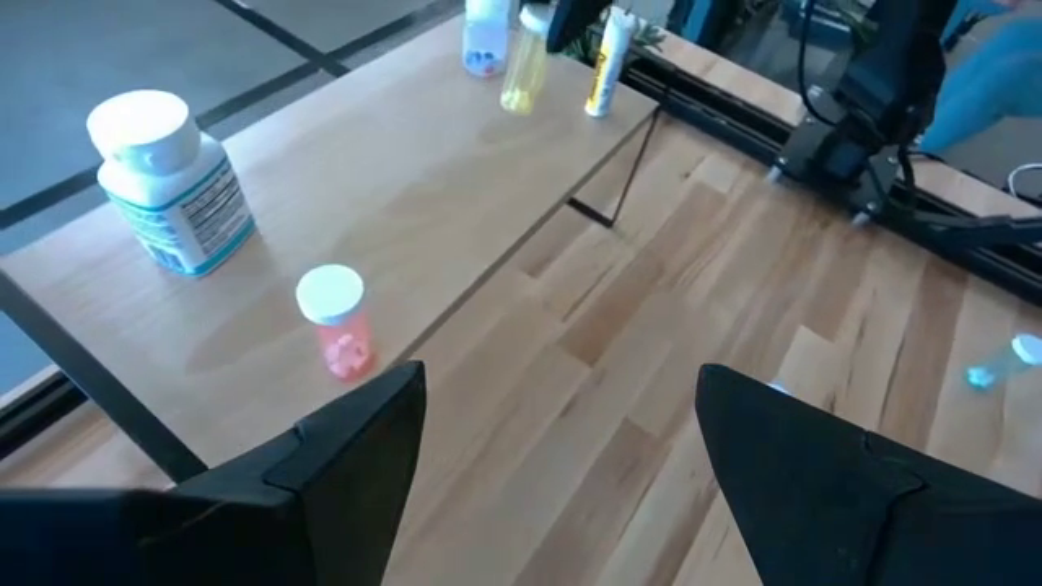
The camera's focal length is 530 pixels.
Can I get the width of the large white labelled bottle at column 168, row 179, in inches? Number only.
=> 2.1
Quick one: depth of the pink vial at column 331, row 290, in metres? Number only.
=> 0.213
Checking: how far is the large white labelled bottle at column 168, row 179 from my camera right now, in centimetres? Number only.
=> 23.5
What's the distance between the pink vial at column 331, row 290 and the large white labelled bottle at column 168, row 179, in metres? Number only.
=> 0.099
